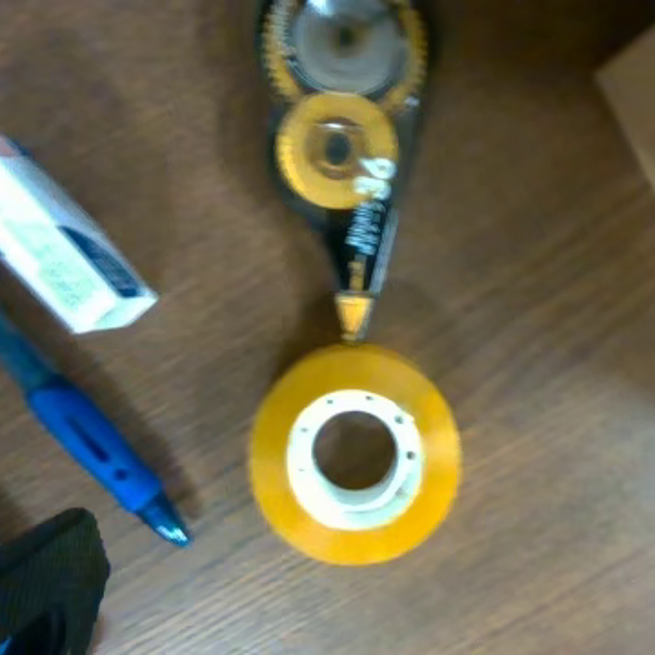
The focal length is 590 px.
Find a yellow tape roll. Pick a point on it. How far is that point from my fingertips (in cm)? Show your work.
Where the fingertips would meet: at (392, 538), depth ≈ 9.5 cm
Yellow tape roll: at (359, 526), depth ≈ 15.2 cm
Ahead = object depth - fingertip depth = 15.2 - 9.5 = 5.7 cm
Right of the fingertips ≈ -0.9 cm
Down from the fingertips ≈ 1.7 cm
Total distance = √(ahead² + right² + down²) = √(5.7² + (-0.9)² + 1.7²) = 6.0 cm
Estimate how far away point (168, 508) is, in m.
0.160
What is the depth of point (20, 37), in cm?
15.1
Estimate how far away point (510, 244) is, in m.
0.166
